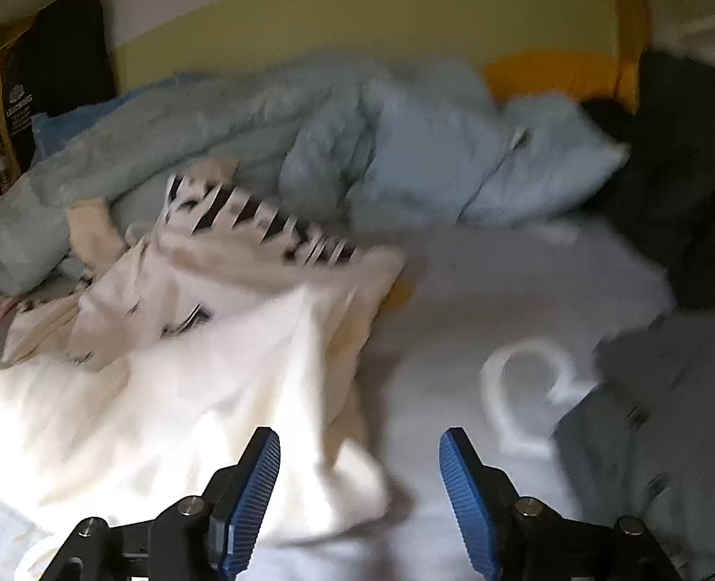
What's the z-distance of pixel x=315, y=228 from the camera? Answer: Around 404 mm.
Looking at this photo, what's the depth of pixel x=385, y=264? Answer: Around 378 mm.
Tell me if pixel x=587, y=217 is farther away than pixel x=386, y=553. Answer yes or no. Answer: Yes.
Compared with pixel x=649, y=383, is pixel x=485, y=194 farther from the camera? Answer yes or no. Answer: Yes.
